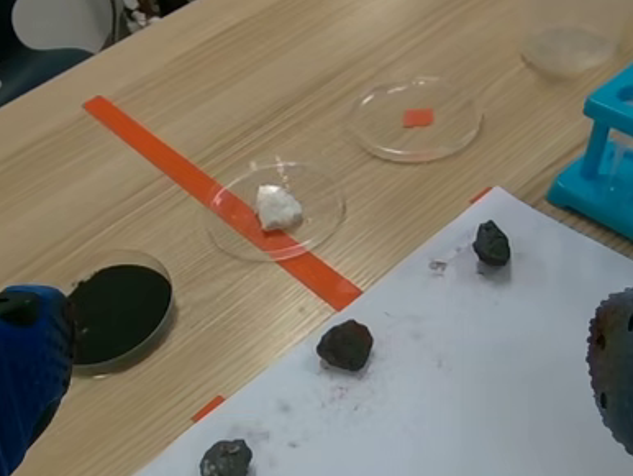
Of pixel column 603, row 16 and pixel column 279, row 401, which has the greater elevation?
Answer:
pixel column 603, row 16
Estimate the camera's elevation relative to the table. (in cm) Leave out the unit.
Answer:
28.9
